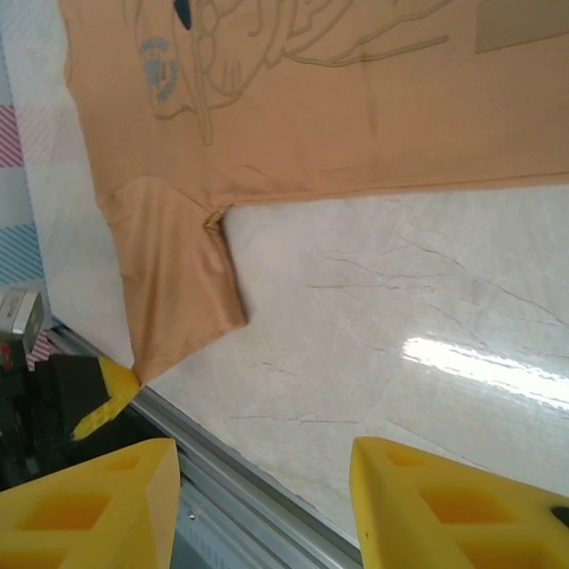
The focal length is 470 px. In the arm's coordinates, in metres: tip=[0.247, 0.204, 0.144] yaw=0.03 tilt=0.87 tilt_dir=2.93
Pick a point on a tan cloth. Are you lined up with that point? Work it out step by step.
Tan cloth: pixel (282, 100)
Spot straight below the gripper: (527, 311)
Offset right in the picture ≈ -0.131 m
Offset up in the picture ≈ 0.088 m
Picture right, in the arm's axes = (cos(yaw), sin(yaw)) = (cos(0.03), sin(0.03)) = (1.000, 0.030)
Picture up, in the arm's axes = (-sin(yaw), cos(yaw)) = (-0.030, 1.000)
Move = offset right × picture right + offset up × picture up = -0.131 × (1.000, 0.030) + 0.088 × (-0.030, 1.000) = (-0.134, 0.084) m
New position = tip + move = (0.247, 0.204) + (-0.134, 0.084) = (0.113, 0.288) m
Length of the move = √((-0.134)² + 0.084²) = 0.158 m
Lined up (within 0.02 m)? 0.158 ≥ 0.02, so no
